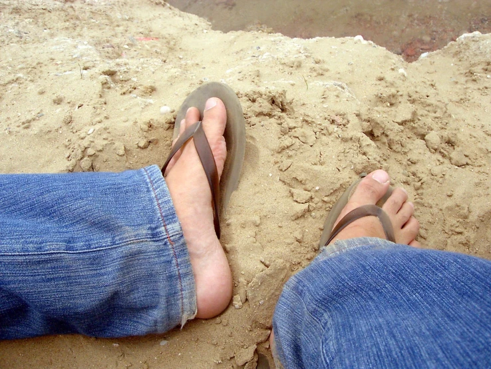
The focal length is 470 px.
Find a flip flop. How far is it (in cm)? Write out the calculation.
Location: (204, 147)
Edges: (208, 83), (219, 238)
Size in pixels = sqrt((219 - 208)**2 + (238 - 83)**2) = 155 px
True size ~ 16.8 cm
Distance from the camera = focal length * true size / size in pixels = 470 * 16.8 / 155 = 50.9 cm
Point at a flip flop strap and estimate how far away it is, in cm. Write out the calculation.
Location: (204, 161)
Edges: (188, 126), (219, 237)
Size in pixels = sqrt((219 - 188)**2 + (237 - 126)**2) = 115 px
True size ~ 12.1 cm
Distance from the camera = focal length * true size / size in pixels = 470 * 12.1 / 115 = 49.5 cm
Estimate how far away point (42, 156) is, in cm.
50.7
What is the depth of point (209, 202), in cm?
47.0
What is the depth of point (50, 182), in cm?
39.7
